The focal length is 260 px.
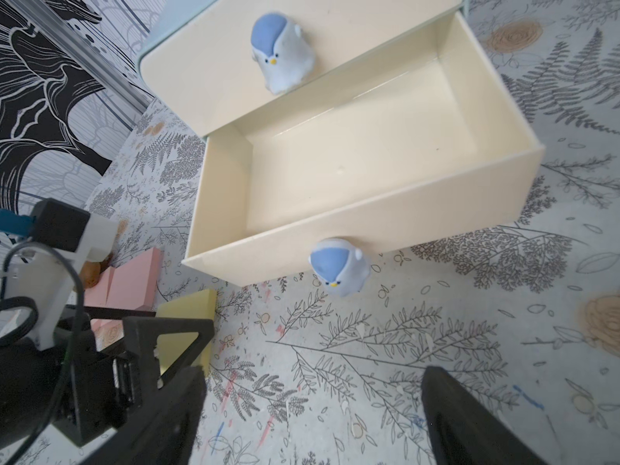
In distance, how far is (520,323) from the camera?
0.492ft

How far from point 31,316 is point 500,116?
28.2cm

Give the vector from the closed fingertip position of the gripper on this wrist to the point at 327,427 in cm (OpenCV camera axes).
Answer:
(1.0, 7.0, 7.8)

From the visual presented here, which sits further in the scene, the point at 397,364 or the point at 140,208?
the point at 140,208

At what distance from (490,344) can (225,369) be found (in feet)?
0.66

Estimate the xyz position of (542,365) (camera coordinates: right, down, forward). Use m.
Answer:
(0.125, 0.067, 0.138)

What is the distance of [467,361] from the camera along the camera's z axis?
154mm

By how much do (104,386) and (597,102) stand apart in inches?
15.01

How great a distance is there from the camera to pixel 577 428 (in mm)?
124

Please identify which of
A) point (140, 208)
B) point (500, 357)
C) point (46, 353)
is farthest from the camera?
point (140, 208)

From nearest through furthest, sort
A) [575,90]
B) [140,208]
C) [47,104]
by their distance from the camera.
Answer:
[575,90] < [140,208] < [47,104]

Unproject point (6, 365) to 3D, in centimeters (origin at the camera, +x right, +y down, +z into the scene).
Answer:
(-17.8, 7.3, 15.5)

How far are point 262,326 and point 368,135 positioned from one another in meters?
0.17

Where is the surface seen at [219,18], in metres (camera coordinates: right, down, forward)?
(-0.044, -0.099, 0.129)

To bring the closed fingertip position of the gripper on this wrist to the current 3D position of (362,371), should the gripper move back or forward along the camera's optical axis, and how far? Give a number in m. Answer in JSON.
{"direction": "forward", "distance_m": 0.083}

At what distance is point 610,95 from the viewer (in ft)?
0.59

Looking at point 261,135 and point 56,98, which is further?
point 56,98

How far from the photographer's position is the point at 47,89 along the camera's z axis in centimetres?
56.5

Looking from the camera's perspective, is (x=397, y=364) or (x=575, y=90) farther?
(x=575, y=90)

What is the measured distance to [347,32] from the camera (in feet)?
0.44

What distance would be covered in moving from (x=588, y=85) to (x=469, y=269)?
157 millimetres

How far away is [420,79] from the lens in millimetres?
181

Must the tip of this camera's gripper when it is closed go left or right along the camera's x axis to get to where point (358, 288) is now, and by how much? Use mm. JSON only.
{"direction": "right", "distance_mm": 23}

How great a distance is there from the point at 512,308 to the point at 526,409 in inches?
1.91

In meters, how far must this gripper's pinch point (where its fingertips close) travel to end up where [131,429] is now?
0.06

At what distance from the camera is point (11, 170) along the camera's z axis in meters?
0.53

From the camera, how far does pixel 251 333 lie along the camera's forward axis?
0.761ft
